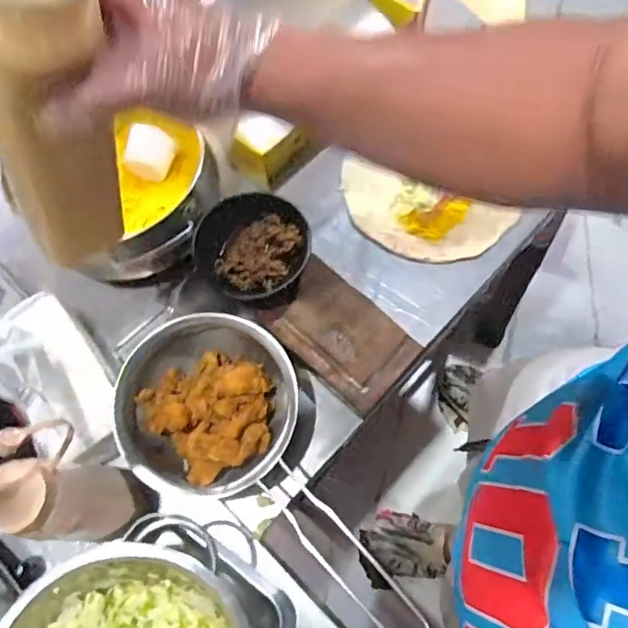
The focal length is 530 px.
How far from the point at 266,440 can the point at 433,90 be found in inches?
15.40

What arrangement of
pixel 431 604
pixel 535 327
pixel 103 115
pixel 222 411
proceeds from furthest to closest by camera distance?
pixel 535 327
pixel 431 604
pixel 222 411
pixel 103 115

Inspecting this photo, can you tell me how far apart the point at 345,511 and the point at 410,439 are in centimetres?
26.1

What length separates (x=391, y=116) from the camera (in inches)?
14.99

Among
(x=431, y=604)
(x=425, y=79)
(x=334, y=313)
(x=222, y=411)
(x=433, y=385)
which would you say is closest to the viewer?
(x=425, y=79)

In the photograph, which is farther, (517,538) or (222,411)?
(222,411)

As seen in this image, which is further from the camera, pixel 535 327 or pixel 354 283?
pixel 535 327

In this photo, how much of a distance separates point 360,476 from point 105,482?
0.938 meters

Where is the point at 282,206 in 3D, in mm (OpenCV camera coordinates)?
(-41, -139, 689)

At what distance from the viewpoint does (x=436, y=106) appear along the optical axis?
37.8cm

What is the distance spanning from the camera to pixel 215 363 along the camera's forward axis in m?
0.637

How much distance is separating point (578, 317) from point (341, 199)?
1.164 metres

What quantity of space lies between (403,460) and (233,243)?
3.200ft

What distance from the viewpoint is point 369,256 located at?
0.716 m

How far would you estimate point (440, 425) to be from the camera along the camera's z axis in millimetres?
1464

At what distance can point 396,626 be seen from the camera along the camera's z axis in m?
1.262

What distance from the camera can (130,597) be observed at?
21.03 inches

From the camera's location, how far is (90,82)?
0.304 meters

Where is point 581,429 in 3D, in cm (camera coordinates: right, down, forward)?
(15.5, 6.7, 31.0)

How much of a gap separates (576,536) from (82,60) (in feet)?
1.175

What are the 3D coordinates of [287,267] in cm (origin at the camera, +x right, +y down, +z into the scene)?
(-3.4, -6.0, 68.3)

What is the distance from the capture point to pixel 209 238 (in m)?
0.681
